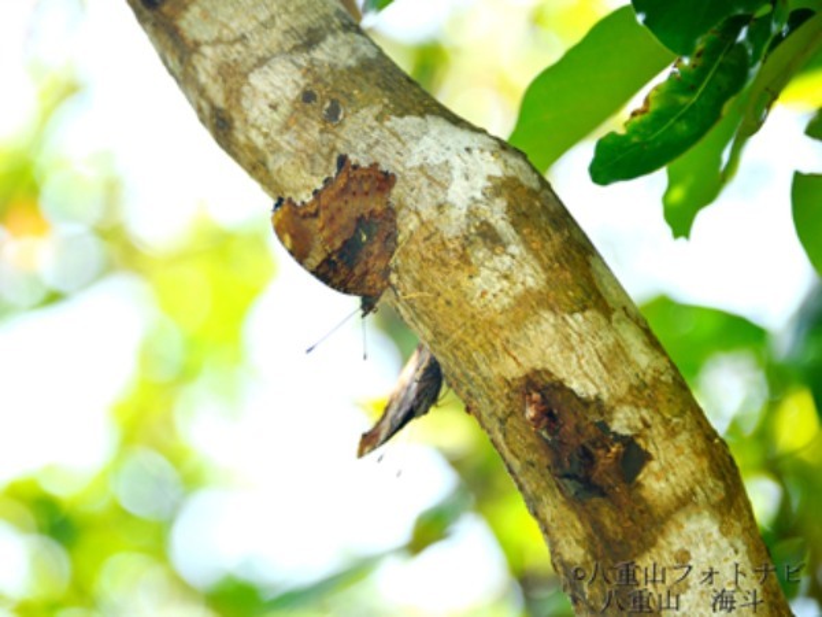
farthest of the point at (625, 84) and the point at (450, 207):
The point at (625, 84).
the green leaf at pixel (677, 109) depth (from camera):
18.0 inches.
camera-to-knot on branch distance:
16.1 inches.
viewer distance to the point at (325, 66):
18.2 inches.
